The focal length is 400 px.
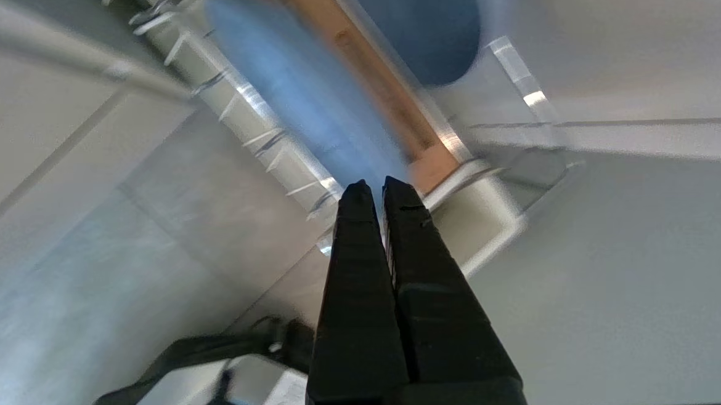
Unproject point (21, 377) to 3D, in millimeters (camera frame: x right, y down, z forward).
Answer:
(-761, 393, 862)

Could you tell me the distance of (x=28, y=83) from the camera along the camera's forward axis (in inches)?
10.84

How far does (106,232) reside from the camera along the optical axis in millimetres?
841

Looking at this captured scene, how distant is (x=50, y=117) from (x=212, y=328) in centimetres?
70.4

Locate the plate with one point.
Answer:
(306, 102)

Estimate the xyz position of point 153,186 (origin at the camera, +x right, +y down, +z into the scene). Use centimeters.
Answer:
(-44.0, -3.3, 83.6)

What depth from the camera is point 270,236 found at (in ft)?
2.954

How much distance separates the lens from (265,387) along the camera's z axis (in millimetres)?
707

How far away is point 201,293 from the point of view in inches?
35.46

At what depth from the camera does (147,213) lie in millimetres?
847

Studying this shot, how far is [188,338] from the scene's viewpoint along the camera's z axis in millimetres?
912

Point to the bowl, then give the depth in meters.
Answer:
(423, 35), 0.289 meters

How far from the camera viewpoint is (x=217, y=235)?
881mm

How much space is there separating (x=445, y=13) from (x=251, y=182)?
66.9cm

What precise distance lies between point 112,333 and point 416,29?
0.944 meters

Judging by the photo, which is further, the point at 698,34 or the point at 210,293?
the point at 210,293

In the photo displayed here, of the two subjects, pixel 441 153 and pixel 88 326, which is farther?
pixel 88 326

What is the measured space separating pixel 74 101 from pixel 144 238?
0.586 m

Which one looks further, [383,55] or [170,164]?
[170,164]
